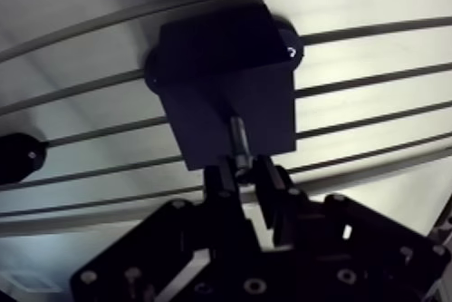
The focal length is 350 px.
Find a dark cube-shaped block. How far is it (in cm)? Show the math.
Pixel: (226, 79)
Opposite edges: (159, 98), (293, 73)
Size in the image = √((293 − 159)² + (98 − 73)²) = 136 px
Physical size ≈ 7.5 cm
Depth = focal length × physical size / size in the image = 350 × 7.5 / 136 = 19.3 cm
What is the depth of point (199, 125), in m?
0.206
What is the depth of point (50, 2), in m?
0.218
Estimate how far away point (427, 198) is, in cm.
37.8
